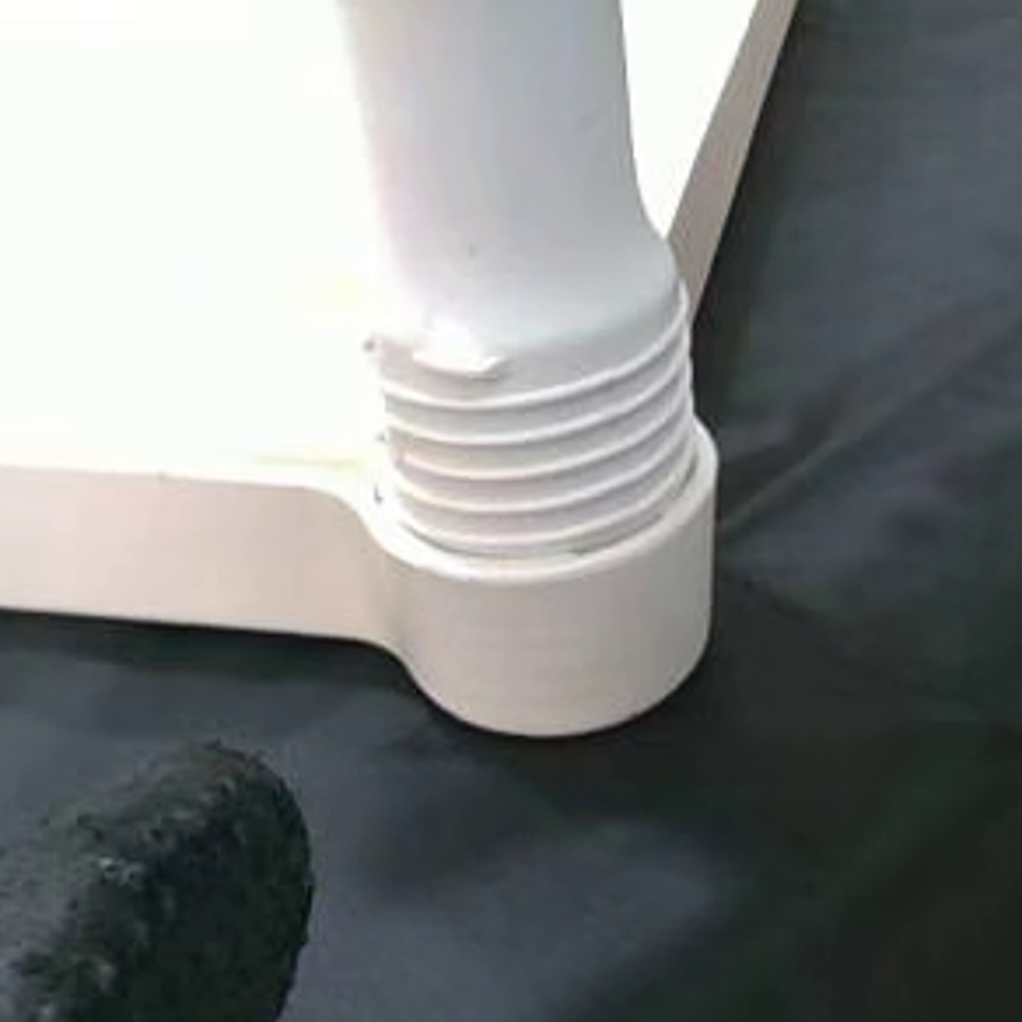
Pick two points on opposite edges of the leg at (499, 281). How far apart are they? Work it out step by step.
True size ≈ 4.2 cm
Opposite edges: (382, 294), (678, 263)
Size in pixels = √((678 - 382)² + (294 - 263)²) = 298 px
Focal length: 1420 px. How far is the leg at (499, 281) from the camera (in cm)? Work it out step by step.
Distance = focal length · true size / size in pixels = 1420 · 4.2 / 298 = 20.0 cm
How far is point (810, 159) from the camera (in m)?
0.404
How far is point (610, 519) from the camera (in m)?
0.217
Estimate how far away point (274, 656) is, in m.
0.260
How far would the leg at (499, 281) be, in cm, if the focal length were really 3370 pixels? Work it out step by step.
Distance = focal length · true size / size in pixels = 3370 · 4.2 / 298 = 47.5 cm
